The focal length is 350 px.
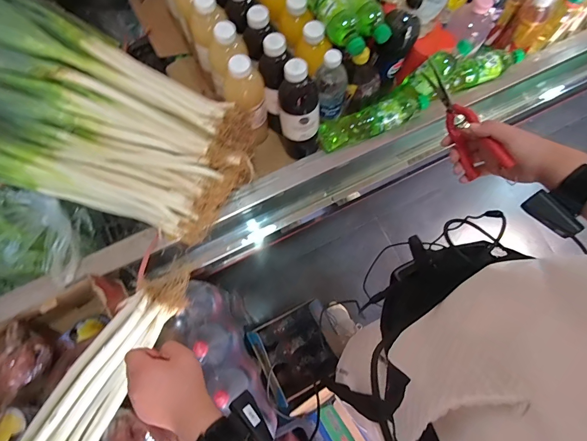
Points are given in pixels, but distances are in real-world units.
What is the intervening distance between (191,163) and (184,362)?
37.2cm

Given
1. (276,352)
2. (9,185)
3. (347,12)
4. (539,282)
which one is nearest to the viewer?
(539,282)

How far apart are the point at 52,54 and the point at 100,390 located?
2.096 feet

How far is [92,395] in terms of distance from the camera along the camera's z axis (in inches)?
22.65

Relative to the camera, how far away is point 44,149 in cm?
71.1

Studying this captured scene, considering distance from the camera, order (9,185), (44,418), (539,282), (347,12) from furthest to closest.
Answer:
(9,185)
(347,12)
(44,418)
(539,282)

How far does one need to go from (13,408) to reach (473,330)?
2.548 ft

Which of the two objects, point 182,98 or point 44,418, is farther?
point 182,98

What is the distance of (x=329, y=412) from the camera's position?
1030mm

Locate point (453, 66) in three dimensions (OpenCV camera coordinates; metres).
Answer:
(0.345, -0.333, 0.755)

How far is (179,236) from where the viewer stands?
2.317ft

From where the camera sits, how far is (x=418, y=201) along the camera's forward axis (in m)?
1.559

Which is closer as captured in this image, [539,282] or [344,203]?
[539,282]

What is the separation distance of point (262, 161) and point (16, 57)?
1.921ft

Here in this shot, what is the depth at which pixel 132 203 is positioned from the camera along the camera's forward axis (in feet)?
2.266

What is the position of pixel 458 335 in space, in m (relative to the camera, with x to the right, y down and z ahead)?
(0.161, 0.112, 0.340)

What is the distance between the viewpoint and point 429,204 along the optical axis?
61.56 inches

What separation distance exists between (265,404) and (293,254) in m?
0.795

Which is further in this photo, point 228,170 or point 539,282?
point 228,170

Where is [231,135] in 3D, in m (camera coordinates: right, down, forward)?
(-0.121, -0.163, 0.677)

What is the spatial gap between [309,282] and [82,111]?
39.04 inches

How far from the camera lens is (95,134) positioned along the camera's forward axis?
2.344 feet

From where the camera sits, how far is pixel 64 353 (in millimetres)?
680
